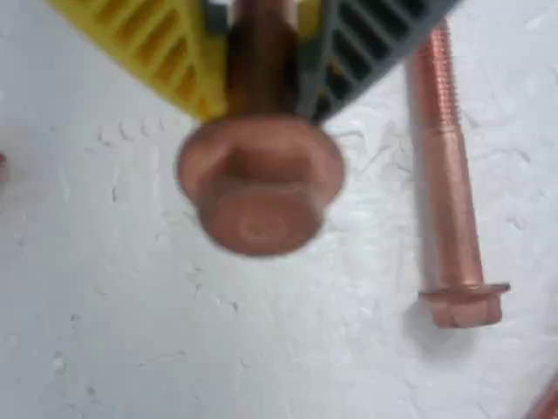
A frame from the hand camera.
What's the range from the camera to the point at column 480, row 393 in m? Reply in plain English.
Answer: About 0.189 metres from the camera.
